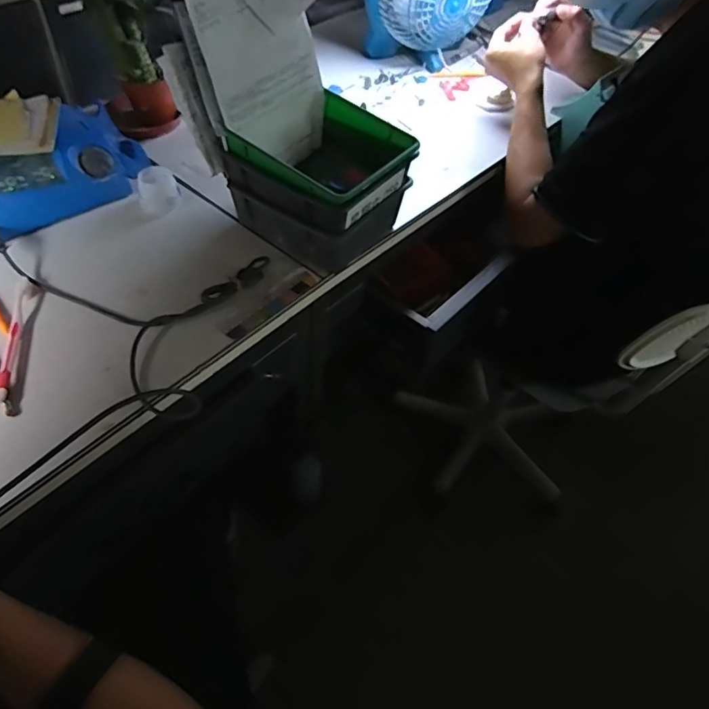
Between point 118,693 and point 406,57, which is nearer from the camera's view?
point 118,693

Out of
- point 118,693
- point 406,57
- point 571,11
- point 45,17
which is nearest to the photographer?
point 118,693

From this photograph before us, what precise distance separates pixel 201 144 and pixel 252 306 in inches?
7.80

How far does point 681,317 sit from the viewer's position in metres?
0.645

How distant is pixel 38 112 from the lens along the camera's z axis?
0.621 metres

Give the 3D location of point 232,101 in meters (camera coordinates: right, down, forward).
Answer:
(-0.132, -0.272, 0.530)

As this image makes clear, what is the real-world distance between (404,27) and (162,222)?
0.584m

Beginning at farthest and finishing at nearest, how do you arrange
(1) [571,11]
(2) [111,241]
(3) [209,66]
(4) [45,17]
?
(1) [571,11] > (4) [45,17] > (2) [111,241] > (3) [209,66]

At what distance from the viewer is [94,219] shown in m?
0.628

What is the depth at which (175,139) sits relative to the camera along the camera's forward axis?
75.4cm

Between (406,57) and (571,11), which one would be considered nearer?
(571,11)

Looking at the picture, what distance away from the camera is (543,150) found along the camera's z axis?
0.758 metres

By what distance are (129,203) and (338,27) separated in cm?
66.0

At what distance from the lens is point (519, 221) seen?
2.478ft

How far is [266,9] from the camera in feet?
1.696

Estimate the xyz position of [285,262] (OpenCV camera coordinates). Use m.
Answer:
(-0.085, -0.111, 0.593)

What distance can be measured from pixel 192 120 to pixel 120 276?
195 mm

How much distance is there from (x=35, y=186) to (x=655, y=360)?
900mm

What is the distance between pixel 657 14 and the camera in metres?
0.655

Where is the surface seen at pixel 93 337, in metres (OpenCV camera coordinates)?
(-0.275, -0.018, 0.498)

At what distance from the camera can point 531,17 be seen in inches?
32.51

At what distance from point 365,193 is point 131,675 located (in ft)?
1.625

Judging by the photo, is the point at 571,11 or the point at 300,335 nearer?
the point at 300,335
